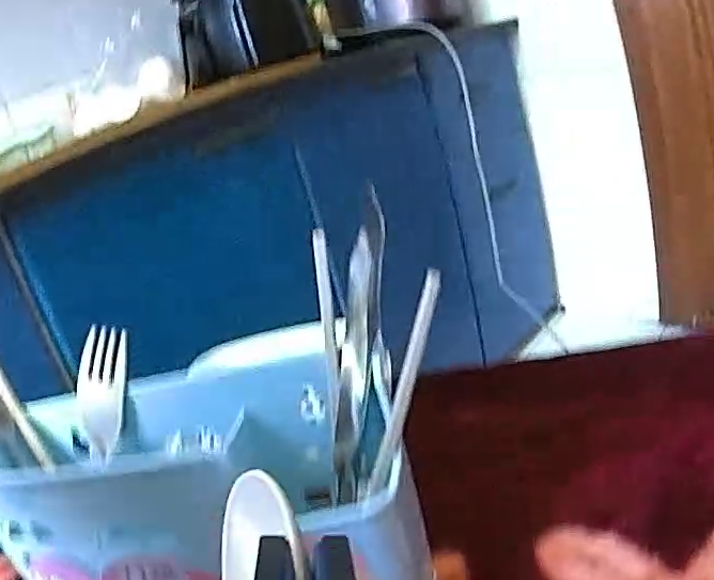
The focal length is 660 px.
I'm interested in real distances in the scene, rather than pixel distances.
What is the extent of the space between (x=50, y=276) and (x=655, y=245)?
1.299 m

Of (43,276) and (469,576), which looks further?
(43,276)

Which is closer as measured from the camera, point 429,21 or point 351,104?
point 351,104

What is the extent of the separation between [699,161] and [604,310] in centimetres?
51.5

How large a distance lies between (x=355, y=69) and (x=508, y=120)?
1.683 feet

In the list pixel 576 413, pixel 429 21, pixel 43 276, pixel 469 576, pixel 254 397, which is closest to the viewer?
pixel 254 397

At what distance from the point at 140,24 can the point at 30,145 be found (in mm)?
314

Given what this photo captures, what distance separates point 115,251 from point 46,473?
0.621 meters

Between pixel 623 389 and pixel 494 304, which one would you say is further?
pixel 494 304

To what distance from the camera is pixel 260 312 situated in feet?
3.221

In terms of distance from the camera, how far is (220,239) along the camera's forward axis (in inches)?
36.36

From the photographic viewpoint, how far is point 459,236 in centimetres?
136.0

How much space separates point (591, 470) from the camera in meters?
0.348

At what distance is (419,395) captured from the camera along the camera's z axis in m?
0.476

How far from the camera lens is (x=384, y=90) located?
3.843 feet

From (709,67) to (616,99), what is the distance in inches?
10.28

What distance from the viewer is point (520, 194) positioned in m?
1.539

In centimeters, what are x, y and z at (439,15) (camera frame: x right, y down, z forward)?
(19.2, -61.7, 137.1)

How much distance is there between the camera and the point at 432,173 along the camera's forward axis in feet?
4.212

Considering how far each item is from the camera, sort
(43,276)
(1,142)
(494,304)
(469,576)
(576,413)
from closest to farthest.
(469,576) → (576,413) → (43,276) → (1,142) → (494,304)

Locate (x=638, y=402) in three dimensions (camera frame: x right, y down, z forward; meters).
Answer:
(0.185, 0.067, 0.396)

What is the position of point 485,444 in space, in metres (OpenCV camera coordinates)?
(0.082, 0.096, 0.399)

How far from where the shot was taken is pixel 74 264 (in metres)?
0.757
